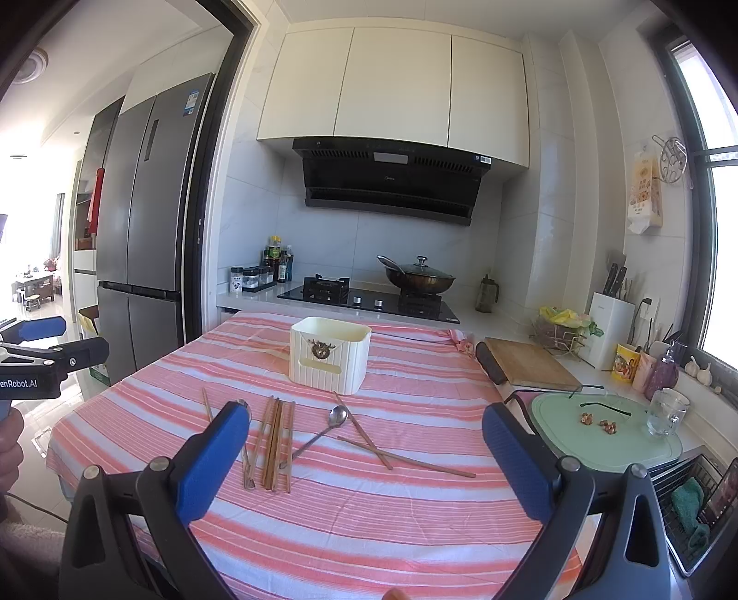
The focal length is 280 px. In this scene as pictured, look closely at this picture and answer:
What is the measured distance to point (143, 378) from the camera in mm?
485

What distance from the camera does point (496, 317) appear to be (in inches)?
50.31

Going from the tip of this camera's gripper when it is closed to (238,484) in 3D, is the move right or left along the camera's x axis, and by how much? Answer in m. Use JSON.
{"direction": "left", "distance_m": 0.169}

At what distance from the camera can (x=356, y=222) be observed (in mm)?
1486

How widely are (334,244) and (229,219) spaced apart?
63.0 cm

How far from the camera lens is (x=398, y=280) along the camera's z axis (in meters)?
1.188

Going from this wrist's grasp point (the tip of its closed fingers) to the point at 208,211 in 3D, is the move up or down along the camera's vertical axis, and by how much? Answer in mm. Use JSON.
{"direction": "up", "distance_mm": 450}

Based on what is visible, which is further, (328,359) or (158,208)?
(158,208)

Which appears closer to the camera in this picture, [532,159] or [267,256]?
[532,159]

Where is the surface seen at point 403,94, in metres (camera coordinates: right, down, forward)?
(0.174, -0.984, 0.948)

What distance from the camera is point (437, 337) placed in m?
0.954

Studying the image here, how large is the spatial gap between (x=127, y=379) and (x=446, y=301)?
1.473m

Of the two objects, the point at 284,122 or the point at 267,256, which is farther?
the point at 267,256

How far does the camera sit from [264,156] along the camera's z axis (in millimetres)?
1182

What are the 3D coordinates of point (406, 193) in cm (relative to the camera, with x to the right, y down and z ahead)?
(20.6, -61.8, 128.7)

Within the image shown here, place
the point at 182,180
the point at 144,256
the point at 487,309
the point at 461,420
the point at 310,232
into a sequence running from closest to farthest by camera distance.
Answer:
1. the point at 461,420
2. the point at 182,180
3. the point at 144,256
4. the point at 487,309
5. the point at 310,232

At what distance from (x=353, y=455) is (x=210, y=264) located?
3.040 feet

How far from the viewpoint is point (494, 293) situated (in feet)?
4.313

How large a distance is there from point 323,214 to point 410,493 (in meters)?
1.449

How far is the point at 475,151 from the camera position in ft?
3.218

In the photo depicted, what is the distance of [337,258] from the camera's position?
5.071 ft

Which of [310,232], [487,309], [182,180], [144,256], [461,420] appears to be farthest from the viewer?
[310,232]

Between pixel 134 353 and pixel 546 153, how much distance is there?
7.226 feet

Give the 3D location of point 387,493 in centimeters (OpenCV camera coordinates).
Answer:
(3.2, 23.9, 33.5)

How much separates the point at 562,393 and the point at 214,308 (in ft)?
3.994

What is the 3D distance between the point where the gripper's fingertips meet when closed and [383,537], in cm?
25.6

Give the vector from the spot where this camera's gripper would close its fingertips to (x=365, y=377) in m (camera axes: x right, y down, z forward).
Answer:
(0.002, 0.104, 0.541)
